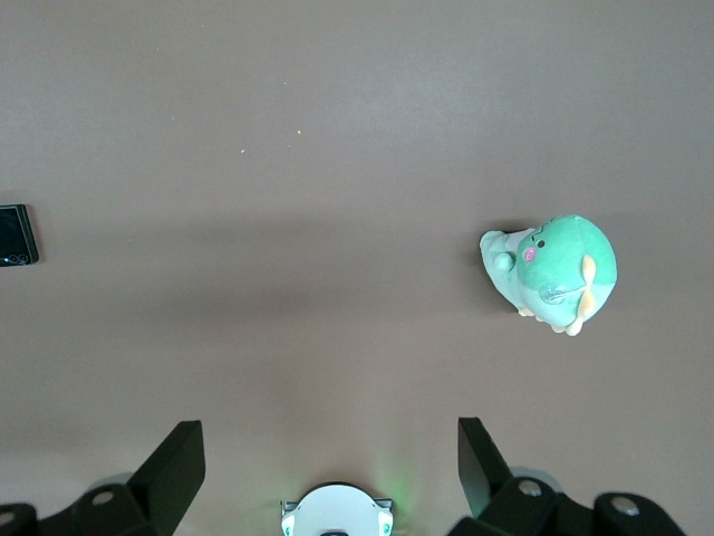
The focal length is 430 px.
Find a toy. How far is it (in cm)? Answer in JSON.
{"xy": [553, 270], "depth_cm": 45.6}
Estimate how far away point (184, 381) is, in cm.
66.6
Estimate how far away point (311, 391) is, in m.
0.673
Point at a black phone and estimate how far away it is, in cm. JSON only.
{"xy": [18, 248], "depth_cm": 59.1}
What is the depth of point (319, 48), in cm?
54.7
